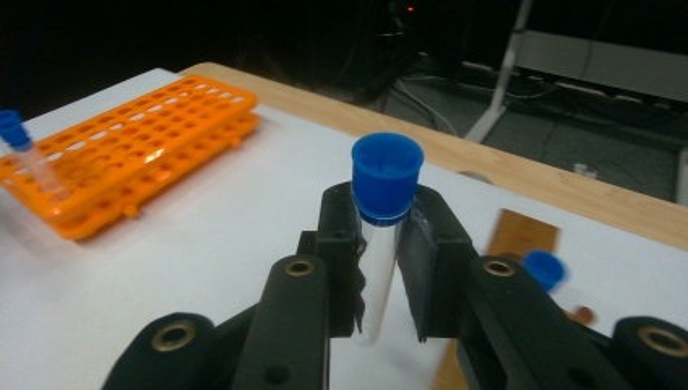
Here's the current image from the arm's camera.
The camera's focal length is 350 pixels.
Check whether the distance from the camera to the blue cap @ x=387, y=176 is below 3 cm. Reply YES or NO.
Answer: NO.
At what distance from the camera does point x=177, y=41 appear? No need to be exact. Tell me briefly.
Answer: Close to 130 cm.
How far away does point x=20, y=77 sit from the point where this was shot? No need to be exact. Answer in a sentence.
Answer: Point x=20, y=77 sits about 89 cm away.
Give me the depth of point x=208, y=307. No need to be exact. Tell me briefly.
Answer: Looks like 27 cm.
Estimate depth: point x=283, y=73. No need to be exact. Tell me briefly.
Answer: 163 cm from the camera.
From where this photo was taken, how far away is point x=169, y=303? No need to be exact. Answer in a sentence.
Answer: The camera is 27 cm from point x=169, y=303.
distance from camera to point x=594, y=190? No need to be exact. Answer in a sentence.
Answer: The depth is 39 cm.
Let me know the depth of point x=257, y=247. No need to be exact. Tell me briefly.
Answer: Maybe 31 cm.
